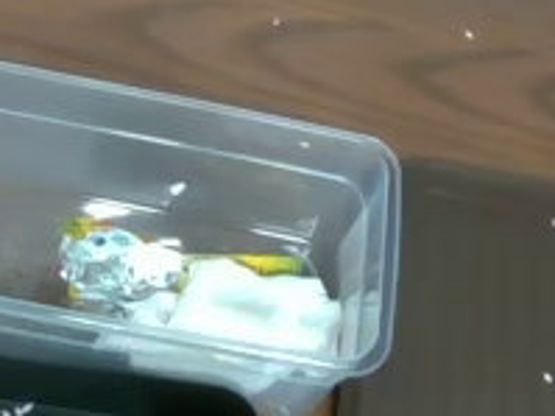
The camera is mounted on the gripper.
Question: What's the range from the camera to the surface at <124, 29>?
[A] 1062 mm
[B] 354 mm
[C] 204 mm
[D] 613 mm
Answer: D

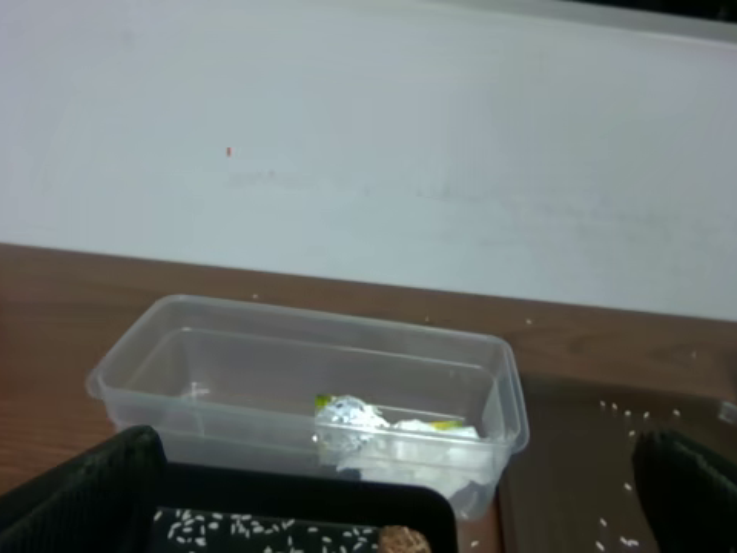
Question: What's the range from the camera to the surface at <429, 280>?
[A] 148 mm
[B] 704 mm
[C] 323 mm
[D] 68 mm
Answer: B

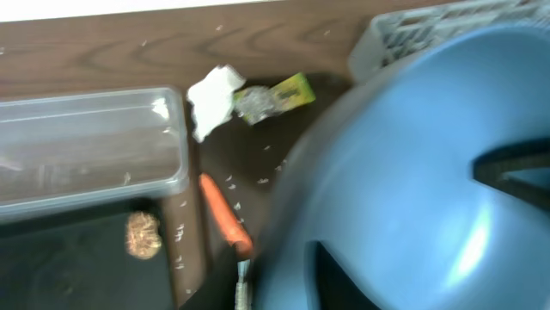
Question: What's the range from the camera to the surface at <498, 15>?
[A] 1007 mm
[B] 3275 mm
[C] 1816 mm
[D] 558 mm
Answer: D

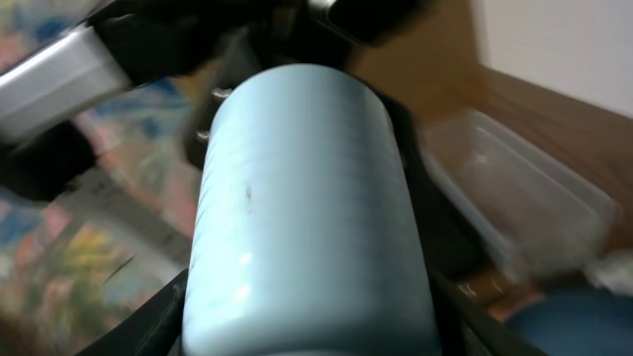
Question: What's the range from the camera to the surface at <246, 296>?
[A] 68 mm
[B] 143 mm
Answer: A

